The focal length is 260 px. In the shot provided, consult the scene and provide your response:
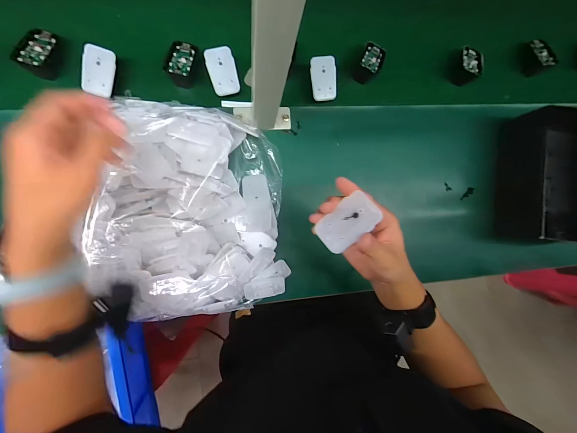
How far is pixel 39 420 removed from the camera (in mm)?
279

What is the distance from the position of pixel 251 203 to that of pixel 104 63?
308mm

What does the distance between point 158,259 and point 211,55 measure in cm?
33.2

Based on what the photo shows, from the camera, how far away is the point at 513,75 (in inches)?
27.02

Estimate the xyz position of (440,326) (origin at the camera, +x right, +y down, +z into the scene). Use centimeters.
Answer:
(22.2, 16.0, 37.5)

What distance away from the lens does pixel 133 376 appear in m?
0.581

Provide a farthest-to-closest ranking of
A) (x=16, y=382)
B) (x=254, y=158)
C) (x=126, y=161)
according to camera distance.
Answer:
1. (x=254, y=158)
2. (x=126, y=161)
3. (x=16, y=382)

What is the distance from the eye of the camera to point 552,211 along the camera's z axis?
603mm

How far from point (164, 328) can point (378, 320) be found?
90.8cm

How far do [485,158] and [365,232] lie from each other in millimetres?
473

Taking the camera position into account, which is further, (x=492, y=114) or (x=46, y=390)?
(x=492, y=114)

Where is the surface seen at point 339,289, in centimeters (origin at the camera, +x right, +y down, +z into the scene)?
(9.0, 12.8, 45.2)

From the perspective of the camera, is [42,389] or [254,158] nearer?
[42,389]

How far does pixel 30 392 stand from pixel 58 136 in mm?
272

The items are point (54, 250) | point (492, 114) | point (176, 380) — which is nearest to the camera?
point (54, 250)

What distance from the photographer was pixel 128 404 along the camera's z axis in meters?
0.546

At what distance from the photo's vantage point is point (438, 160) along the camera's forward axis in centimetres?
65.7

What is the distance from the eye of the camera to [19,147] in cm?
21.1

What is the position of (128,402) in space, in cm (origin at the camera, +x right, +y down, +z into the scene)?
(-33.9, 39.4, 54.7)

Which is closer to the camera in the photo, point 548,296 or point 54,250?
point 54,250

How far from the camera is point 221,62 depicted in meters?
0.420

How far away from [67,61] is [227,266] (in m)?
0.423

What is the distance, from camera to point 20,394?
0.269m
